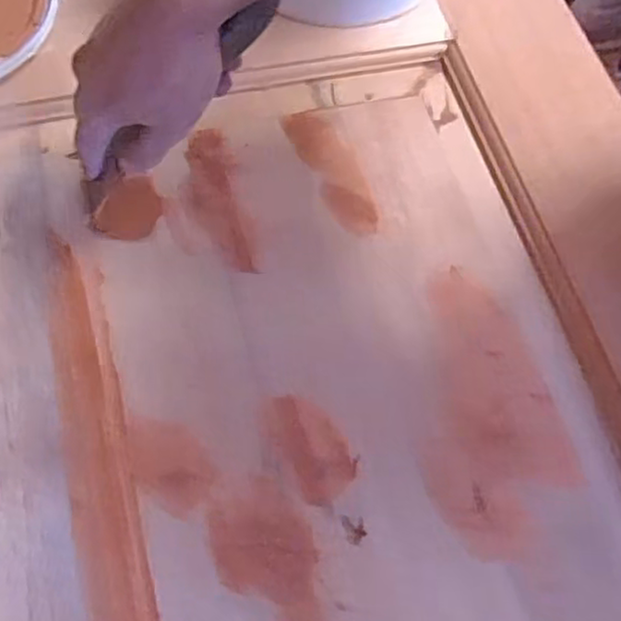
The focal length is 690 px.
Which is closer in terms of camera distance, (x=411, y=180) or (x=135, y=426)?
(x=135, y=426)

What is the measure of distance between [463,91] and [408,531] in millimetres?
309

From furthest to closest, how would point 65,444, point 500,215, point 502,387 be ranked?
point 500,215 → point 502,387 → point 65,444

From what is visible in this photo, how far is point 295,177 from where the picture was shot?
0.458 meters

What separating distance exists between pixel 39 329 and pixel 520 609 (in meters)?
0.298

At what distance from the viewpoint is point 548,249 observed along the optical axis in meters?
0.464

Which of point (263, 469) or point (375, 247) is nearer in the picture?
point (263, 469)

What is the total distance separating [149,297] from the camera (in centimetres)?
41.0

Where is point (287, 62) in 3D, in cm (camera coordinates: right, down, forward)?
(-1.7, -18.1, 49.5)

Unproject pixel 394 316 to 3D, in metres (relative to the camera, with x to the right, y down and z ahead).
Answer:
(0.049, 0.003, 0.431)

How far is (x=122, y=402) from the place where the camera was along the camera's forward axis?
1.259ft

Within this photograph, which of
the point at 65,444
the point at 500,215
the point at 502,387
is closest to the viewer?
the point at 65,444

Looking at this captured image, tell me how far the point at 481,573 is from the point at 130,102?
30.0 centimetres

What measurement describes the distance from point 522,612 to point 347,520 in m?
0.097

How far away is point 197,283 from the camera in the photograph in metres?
0.416

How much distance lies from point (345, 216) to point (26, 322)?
8.27 inches

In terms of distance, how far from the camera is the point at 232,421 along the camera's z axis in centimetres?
39.2

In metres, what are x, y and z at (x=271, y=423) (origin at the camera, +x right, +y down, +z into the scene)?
(-0.023, 0.063, 0.396)

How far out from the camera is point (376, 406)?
1.336 ft

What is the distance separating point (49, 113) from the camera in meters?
0.457

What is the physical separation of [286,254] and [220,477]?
14.1cm

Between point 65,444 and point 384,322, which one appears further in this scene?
point 384,322

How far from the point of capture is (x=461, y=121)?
1.662ft
